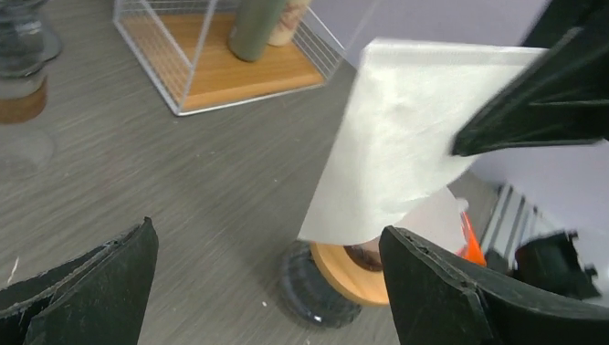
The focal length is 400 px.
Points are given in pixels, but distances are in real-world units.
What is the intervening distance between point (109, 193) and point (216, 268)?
14.3 cm

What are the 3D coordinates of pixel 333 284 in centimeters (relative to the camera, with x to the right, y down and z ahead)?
(2.6, 10.1, 35.7)

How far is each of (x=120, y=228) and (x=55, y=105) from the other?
179 millimetres

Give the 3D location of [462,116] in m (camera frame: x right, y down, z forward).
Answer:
(0.073, -0.026, 0.189)

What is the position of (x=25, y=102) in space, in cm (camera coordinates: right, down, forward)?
(-23.8, -6.0, 32.0)

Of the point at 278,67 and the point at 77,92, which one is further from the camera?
the point at 278,67

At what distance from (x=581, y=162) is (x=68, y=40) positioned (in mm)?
841

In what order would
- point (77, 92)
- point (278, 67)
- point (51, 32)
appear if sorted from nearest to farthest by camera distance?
1. point (51, 32)
2. point (77, 92)
3. point (278, 67)

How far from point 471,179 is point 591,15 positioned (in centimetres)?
62.3

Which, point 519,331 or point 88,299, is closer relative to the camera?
point 519,331

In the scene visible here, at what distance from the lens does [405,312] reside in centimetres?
12.2

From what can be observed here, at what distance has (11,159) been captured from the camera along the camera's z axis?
1.194 feet

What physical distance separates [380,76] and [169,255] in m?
0.328

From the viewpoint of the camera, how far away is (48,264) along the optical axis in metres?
0.346

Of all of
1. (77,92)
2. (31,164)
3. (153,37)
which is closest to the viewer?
(31,164)

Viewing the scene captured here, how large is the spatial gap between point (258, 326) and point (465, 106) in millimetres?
315

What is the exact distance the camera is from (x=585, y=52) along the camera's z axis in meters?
0.177

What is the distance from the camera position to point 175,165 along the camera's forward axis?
1.559 ft

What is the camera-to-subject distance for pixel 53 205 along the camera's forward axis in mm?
378

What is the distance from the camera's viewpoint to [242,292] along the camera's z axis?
0.419 metres

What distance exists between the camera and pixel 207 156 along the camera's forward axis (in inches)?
19.97

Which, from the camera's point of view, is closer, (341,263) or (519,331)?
(519,331)

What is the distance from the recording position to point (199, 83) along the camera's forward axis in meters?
0.562
